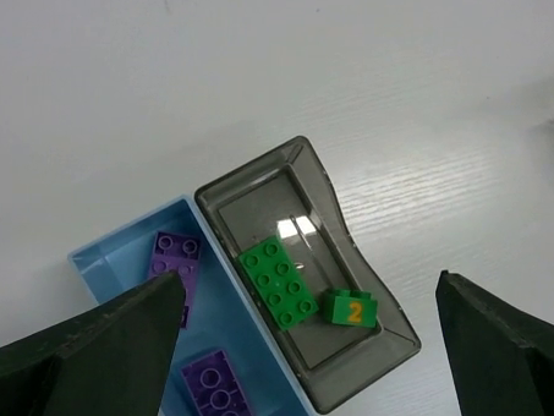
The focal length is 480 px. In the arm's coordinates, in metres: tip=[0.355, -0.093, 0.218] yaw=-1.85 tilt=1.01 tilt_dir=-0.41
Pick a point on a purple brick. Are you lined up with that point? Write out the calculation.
Purple brick: pixel (209, 378)
Going straight down, the gripper lands at: (263, 284)
Offset right in the image ≈ -0.036 m
Offset up in the image ≈ -0.061 m
Image right, in the arm's axes = (cos(yaw), sin(yaw)) = (cos(-1.85), sin(-1.85)) = (-0.276, -0.961)
Image up, in the arm's axes = (-sin(yaw), cos(yaw)) = (0.961, -0.276)
Move = offset right * image right + offset up * image up = -0.036 * (-0.276, -0.961) + (-0.061) * (0.961, -0.276) = (-0.049, 0.051) m
Goal = tip + move = (0.355, -0.093) + (-0.049, 0.051) = (0.306, -0.042) m
Length of the move = sqrt((-0.049)^2 + 0.051^2) = 0.071 m
Lined up (within 0.02 m)? 0.071 >= 0.02, so no
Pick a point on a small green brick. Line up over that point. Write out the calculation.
Small green brick: pixel (267, 264)
Going straight down, the gripper lands at: (263, 284)
Offset right in the image ≈ 0.002 m
Offset up in the image ≈ 0.013 m
Image right, in the arm's axes = (cos(yaw), sin(yaw)) = (cos(-1.85), sin(-1.85)) = (-0.276, -0.961)
Image up, in the arm's axes = (-sin(yaw), cos(yaw)) = (0.961, -0.276)
Move = offset right * image right + offset up * image up = 0.002 * (-0.276, -0.961) + 0.013 * (0.961, -0.276) = (0.012, -0.006) m
Goal = tip + move = (0.355, -0.093) + (0.012, -0.006) = (0.367, -0.099) m
Length of the move = sqrt(0.012^2 + (-0.006)^2) = 0.013 m
Lined up before the move (within 0.02 m)? 0.013 < 0.02, so yes
